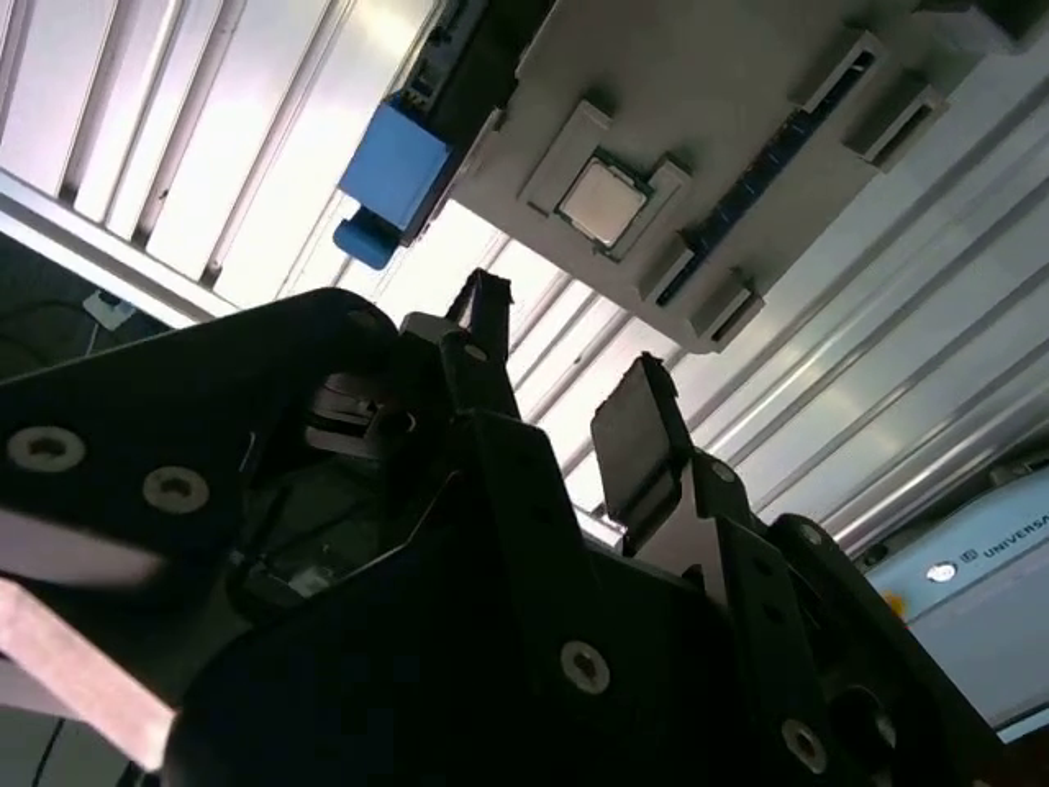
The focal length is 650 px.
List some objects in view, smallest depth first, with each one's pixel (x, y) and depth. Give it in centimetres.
blue plastic part: [397, 161], 16.8 cm
blue plastic part: [358, 236], 17.5 cm

